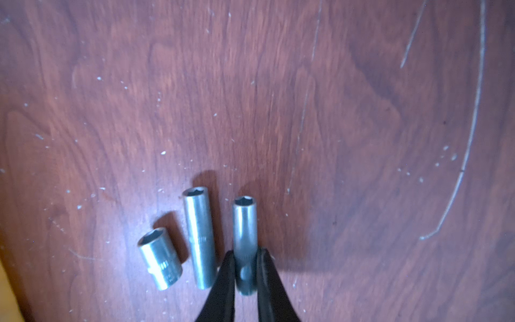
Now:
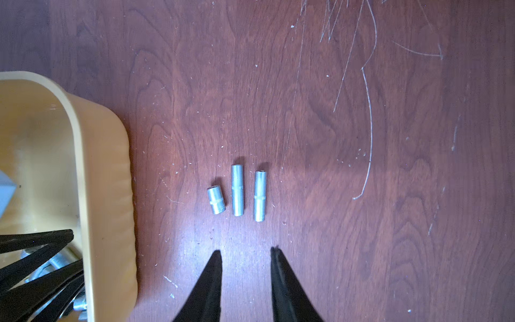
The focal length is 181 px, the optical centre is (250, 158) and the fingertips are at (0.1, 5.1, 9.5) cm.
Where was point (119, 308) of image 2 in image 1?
out of view
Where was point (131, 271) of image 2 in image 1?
out of view
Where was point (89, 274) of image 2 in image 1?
out of view
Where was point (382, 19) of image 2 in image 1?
out of view
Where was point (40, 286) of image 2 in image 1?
out of view
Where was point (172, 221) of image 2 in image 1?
[89, 289]
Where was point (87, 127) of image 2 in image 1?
out of view
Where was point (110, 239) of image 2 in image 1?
out of view
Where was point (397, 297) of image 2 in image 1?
out of view
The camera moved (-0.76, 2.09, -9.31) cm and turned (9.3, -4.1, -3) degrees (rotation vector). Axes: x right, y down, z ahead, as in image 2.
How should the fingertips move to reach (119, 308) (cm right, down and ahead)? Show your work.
Match in image 1: out of view, so can't triangulate
Estimated depth ≈ 16.1 cm
Right of the camera ≈ -11.6 cm
Down from the camera ≈ 12.5 cm
Offset = (right, down, depth) - fingertips = (-11.6, 12.5, 16.1) - (0.1, 5.1, 9.5) = (-11.7, 7.4, 6.6) cm
If I closed now, would that point be between the fingertips? no
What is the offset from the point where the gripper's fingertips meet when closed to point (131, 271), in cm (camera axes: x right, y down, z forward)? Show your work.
Match in image 1: out of view, so can't triangulate
Estimated depth ≈ 18.1 cm
Right of the camera ≈ -11.9 cm
Down from the camera ≈ 10.6 cm
Offset = (right, down, depth) - fingertips = (-11.9, 10.6, 18.1) - (0.1, 5.1, 9.5) = (-12.0, 5.5, 8.6) cm
If I closed now, would that point be between the fingertips? no
